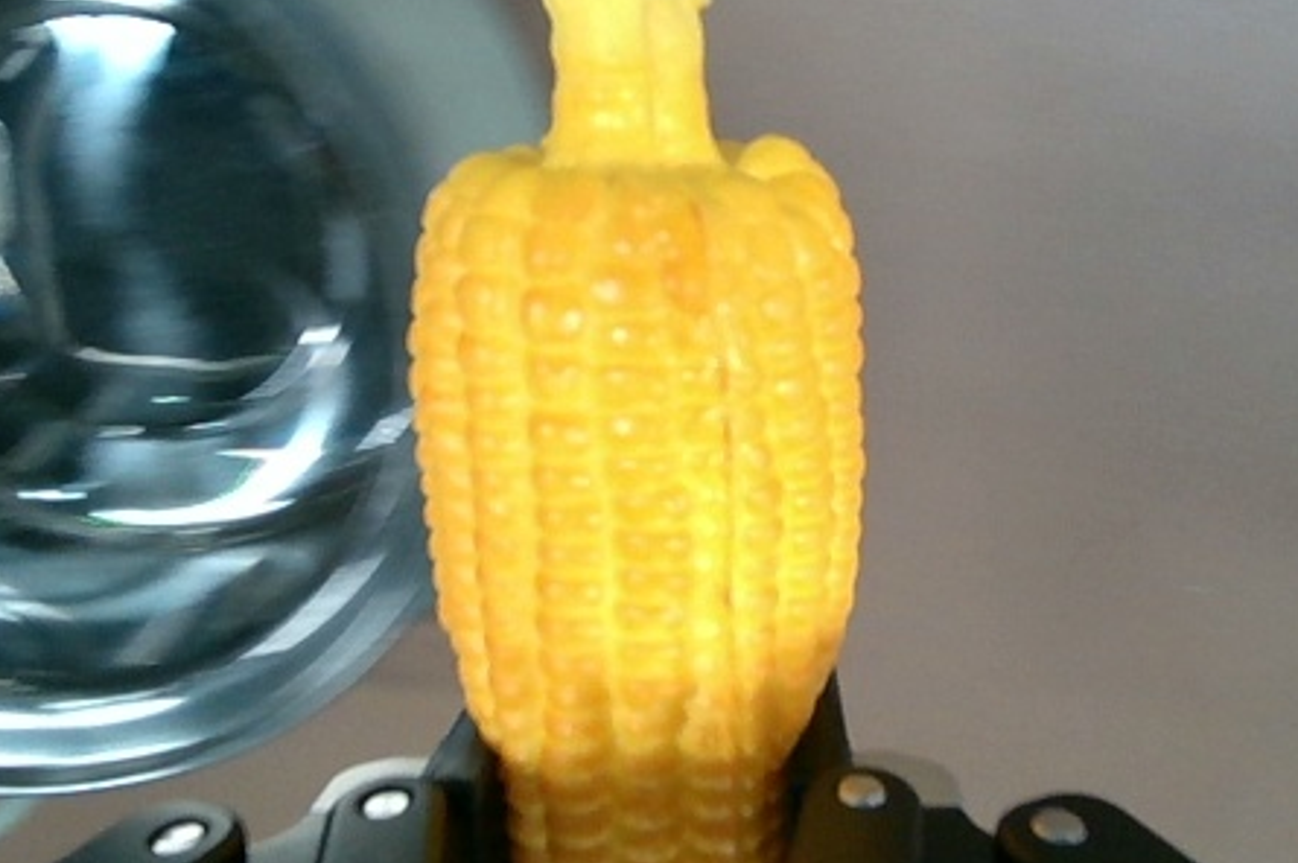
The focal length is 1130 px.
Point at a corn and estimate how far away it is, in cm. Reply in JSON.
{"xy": [634, 301], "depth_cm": 10.4}
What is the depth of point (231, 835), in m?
0.109
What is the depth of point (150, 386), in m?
0.347
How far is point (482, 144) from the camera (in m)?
0.308
